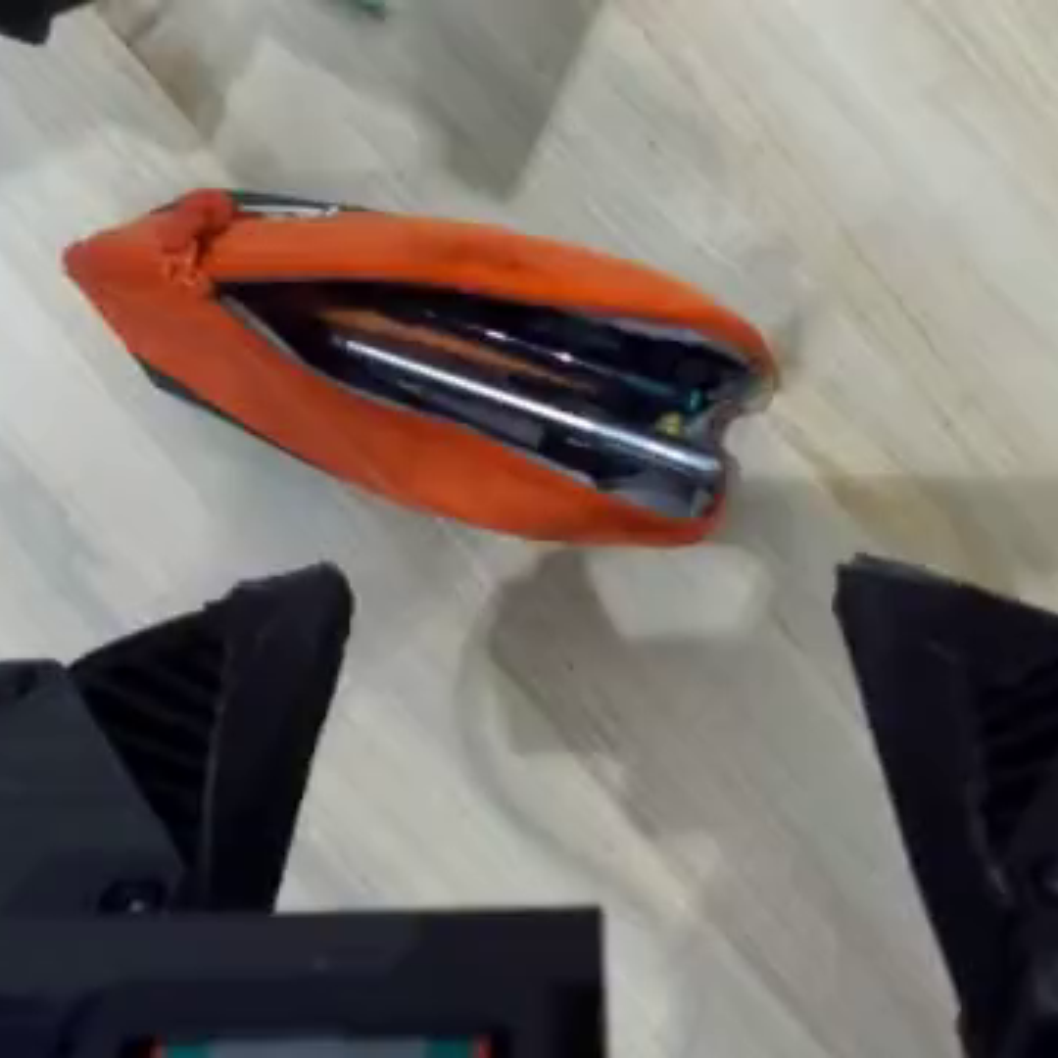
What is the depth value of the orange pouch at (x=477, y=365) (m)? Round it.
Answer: about 0.36 meters
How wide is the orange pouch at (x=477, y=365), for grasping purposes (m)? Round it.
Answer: about 0.09 meters
